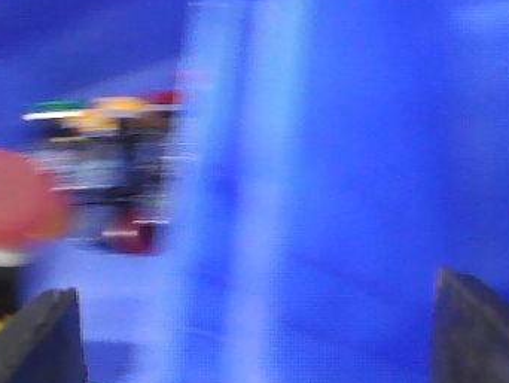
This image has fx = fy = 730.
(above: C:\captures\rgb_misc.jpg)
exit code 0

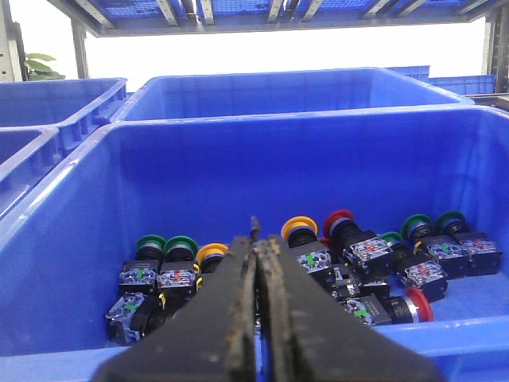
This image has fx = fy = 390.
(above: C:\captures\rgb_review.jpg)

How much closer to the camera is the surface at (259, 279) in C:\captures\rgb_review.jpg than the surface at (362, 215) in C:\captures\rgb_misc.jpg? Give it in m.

0.225

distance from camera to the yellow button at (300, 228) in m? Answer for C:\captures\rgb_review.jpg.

0.376

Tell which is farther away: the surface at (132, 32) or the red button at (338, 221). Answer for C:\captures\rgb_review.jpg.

surface at (132, 32)

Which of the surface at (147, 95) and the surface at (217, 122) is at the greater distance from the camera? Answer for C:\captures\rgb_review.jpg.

surface at (147, 95)

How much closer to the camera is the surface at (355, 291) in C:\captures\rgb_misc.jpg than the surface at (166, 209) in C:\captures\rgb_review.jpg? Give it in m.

0.131

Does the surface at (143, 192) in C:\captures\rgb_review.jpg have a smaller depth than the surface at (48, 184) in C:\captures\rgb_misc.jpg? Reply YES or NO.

NO

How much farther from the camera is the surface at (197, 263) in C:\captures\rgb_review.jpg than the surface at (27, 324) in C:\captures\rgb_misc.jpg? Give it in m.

0.305

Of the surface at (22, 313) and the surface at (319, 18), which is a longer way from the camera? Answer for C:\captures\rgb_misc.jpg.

surface at (319, 18)

